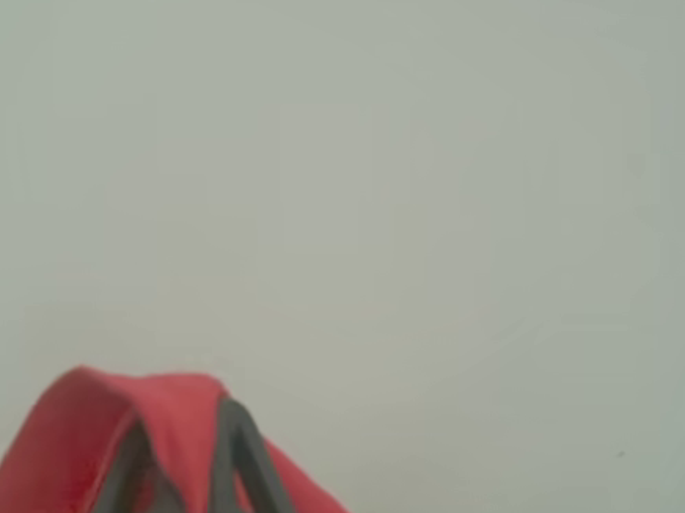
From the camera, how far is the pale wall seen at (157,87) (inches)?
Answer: 13.7 inches
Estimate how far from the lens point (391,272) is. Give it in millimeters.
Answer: 460 millimeters
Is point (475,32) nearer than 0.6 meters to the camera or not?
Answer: yes
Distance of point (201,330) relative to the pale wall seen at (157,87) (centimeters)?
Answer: 12.5 centimeters
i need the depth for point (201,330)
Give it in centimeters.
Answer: 39.7 centimeters
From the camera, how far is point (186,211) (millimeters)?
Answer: 372 millimeters
